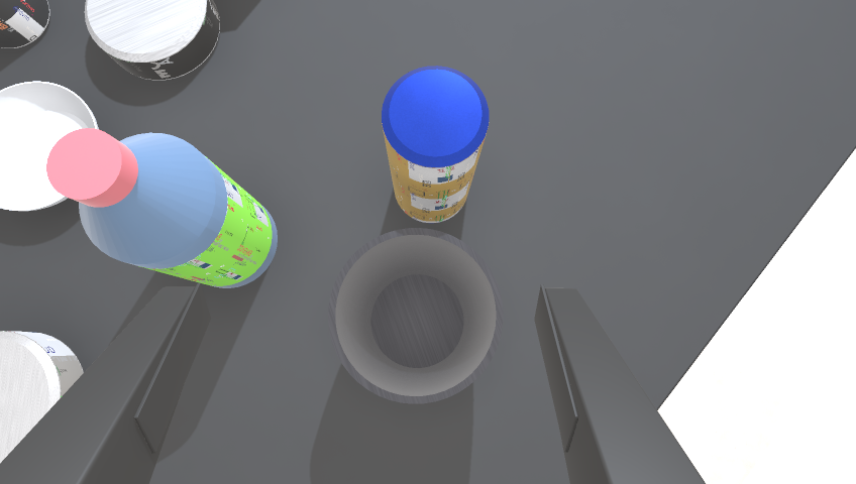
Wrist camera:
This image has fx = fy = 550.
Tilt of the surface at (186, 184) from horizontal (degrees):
59 deg
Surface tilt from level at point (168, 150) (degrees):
59 deg
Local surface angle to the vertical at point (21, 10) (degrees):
0 deg
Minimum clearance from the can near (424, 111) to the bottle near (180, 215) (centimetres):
8.7 cm
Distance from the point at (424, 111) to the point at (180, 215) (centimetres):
12.5 cm
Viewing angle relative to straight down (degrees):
10 deg
